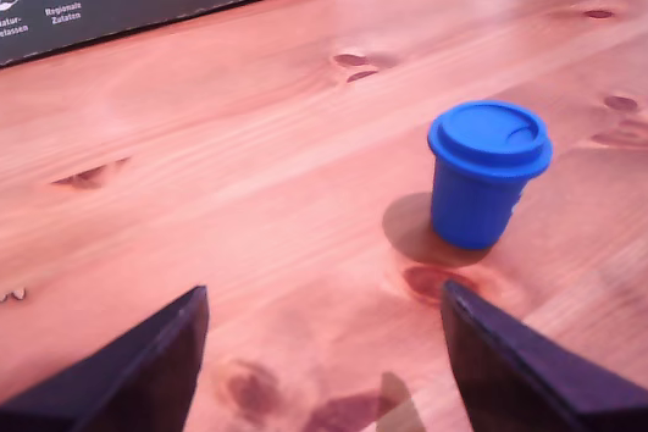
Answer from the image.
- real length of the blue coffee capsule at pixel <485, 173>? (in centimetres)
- Approximately 4.6 cm.
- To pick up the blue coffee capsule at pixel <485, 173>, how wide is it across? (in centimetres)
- Approximately 3.0 cm.
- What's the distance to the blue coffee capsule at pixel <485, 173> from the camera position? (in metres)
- Approximately 0.156 m.
